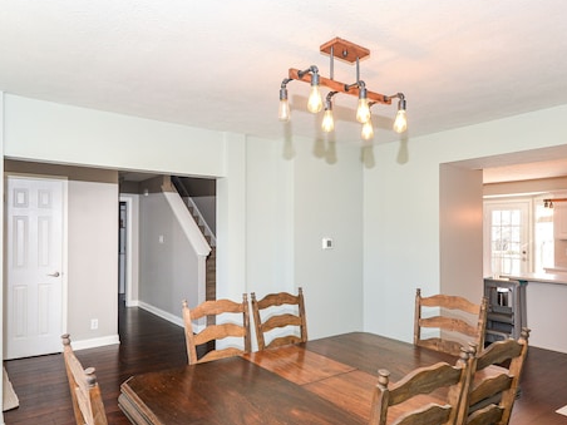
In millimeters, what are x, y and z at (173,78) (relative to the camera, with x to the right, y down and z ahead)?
(-680, -822, 2443)

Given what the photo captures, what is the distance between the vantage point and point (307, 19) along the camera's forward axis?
5.98ft

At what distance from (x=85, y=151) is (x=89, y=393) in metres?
2.38

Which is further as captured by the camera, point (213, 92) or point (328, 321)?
point (328, 321)

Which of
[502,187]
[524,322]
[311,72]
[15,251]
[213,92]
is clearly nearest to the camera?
[311,72]

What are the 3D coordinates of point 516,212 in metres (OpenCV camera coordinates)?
(3.97, 0.02, 7.47)

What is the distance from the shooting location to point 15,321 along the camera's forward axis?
3960 mm

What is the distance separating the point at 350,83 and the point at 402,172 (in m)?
1.93

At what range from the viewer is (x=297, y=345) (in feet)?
8.07

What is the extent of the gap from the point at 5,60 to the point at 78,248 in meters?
2.83

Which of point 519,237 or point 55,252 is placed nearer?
point 55,252

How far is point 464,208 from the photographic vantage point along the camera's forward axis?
435 cm

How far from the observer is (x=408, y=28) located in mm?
1949

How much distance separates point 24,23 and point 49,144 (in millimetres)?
1229

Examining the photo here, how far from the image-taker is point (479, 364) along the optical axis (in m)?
1.49

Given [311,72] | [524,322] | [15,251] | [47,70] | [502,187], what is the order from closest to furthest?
1. [311,72]
2. [47,70]
3. [15,251]
4. [524,322]
5. [502,187]

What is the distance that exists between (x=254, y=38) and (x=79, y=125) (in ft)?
5.55

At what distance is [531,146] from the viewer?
11.2 ft

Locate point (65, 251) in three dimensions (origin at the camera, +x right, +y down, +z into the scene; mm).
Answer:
(-2462, 439, 4281)

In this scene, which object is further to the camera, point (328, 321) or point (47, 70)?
point (328, 321)

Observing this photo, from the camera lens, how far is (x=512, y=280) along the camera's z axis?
5112 mm

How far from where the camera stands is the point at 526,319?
5.14 meters

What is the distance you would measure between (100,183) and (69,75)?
2.51 meters
